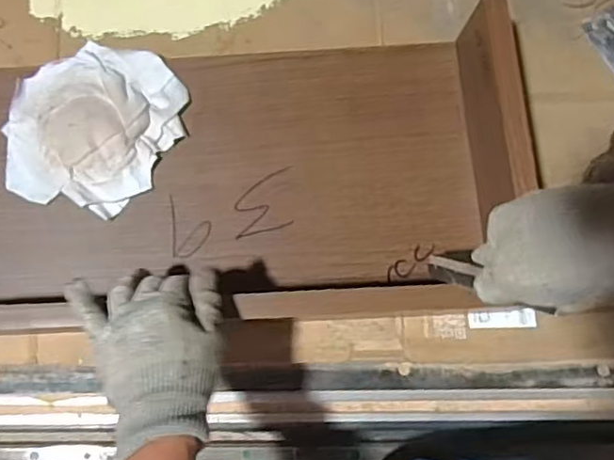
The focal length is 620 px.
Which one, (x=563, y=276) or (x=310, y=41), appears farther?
(x=310, y=41)

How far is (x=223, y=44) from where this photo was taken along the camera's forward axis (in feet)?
2.183

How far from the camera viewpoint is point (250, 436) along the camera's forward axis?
2.351 ft

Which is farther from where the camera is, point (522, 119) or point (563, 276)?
point (522, 119)

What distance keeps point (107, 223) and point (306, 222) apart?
0.201m

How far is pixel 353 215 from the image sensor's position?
2.062ft

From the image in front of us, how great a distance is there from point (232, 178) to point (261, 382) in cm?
21.0

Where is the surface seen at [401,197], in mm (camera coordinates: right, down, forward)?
(94, -34, 633)

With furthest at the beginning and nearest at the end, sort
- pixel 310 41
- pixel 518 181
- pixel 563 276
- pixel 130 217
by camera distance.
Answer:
pixel 310 41
pixel 130 217
pixel 518 181
pixel 563 276

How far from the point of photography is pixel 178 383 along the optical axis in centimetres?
43.0

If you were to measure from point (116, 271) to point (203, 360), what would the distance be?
0.193 m

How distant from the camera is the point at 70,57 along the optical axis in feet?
2.108

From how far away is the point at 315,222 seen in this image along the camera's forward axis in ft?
2.048

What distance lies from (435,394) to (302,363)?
13.9 centimetres

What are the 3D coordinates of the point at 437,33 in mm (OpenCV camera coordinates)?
(144, -221, 697)

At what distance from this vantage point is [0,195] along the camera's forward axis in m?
0.608

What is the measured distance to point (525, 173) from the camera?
0.551m

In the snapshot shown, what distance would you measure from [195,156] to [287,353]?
22.1cm

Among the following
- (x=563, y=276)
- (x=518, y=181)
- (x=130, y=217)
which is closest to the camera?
(x=563, y=276)

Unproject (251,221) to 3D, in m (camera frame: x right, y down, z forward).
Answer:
(-0.057, -0.009, 0.618)

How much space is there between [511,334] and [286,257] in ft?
0.780

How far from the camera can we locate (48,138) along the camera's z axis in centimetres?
61.1

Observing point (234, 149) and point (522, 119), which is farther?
point (234, 149)
